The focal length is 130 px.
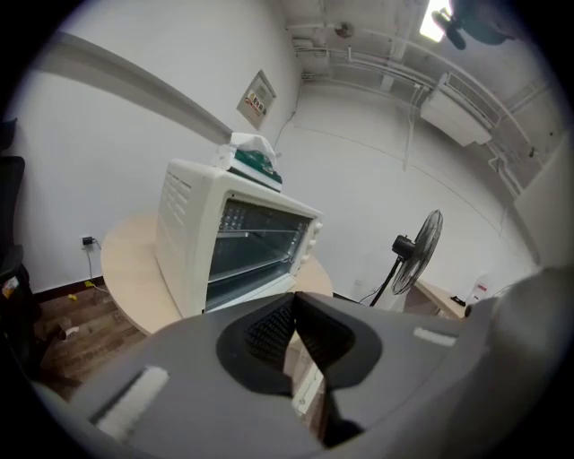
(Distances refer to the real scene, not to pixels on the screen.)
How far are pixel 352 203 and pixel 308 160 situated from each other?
80.7 cm

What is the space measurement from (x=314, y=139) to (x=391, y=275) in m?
1.851

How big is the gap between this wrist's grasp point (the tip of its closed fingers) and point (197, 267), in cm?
12.4

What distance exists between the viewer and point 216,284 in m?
0.271

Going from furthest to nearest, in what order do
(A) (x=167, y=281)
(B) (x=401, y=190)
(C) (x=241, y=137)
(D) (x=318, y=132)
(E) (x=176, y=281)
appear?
(D) (x=318, y=132)
(B) (x=401, y=190)
(C) (x=241, y=137)
(A) (x=167, y=281)
(E) (x=176, y=281)

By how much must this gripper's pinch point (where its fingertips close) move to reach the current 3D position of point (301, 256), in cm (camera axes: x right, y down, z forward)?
(3.6, 4.9, 35.4)

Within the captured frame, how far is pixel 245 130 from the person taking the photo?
1.186m

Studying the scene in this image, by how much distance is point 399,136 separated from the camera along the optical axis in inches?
52.79

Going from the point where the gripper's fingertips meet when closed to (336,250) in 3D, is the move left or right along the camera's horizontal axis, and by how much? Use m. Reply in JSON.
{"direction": "right", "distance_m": 0.603}

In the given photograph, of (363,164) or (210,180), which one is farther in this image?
(363,164)

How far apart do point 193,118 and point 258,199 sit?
1.231m

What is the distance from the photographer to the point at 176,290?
0.179 meters

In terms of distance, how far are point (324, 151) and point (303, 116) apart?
27.57 inches

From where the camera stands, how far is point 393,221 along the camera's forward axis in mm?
1466

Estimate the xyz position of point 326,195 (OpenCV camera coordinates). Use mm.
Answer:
(466, -406, 1662)

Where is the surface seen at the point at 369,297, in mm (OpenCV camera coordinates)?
(1106, 957, 1576)

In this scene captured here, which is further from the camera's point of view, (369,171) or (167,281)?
(369,171)

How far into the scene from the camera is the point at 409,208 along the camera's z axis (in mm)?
1399

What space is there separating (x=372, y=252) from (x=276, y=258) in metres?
1.605

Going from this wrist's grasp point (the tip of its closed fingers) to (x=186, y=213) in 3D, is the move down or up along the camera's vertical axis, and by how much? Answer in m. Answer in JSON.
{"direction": "up", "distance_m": 0.071}

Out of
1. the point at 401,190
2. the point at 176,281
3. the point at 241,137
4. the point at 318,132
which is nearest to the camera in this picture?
the point at 176,281

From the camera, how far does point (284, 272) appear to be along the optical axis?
1.486 feet

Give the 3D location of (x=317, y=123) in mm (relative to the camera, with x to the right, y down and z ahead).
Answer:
(394, -1490, 1624)

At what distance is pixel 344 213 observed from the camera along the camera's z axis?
63.65 inches

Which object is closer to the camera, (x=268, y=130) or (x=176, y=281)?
(x=176, y=281)

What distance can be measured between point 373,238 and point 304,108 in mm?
2110

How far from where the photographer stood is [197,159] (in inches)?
38.86
